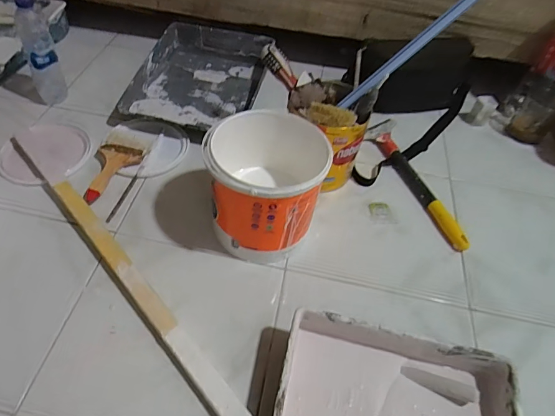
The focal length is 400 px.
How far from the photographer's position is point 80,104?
0.93m

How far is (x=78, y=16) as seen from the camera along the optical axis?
114.1 centimetres

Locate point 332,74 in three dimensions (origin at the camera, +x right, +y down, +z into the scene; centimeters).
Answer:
(15.5, -38.4, 116.0)

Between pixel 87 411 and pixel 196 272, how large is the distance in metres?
0.25

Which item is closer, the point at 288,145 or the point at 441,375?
the point at 441,375

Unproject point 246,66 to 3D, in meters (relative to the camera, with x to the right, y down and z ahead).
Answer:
(-0.089, -0.400, 1.121)

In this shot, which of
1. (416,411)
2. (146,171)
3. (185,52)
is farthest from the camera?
(185,52)

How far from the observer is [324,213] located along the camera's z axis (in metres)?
0.79

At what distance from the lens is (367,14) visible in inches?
39.99

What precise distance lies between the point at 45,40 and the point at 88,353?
67.2 cm

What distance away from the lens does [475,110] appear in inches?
40.11

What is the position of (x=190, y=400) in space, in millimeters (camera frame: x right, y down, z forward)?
(-118, 259, 530)

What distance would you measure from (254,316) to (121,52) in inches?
33.97

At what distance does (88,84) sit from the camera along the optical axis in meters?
0.97

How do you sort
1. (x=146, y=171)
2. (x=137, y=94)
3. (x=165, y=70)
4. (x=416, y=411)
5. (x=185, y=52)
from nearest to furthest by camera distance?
(x=416, y=411) < (x=146, y=171) < (x=137, y=94) < (x=165, y=70) < (x=185, y=52)

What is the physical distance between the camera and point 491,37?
1032 mm

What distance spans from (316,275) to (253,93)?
49.5 centimetres

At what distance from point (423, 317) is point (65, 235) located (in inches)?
24.61

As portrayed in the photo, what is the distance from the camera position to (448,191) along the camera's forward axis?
0.88 metres

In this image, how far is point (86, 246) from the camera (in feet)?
2.18

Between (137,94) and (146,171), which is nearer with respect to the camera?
(146,171)

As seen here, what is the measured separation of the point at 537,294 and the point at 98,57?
114.1 cm

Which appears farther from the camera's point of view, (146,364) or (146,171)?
(146,171)
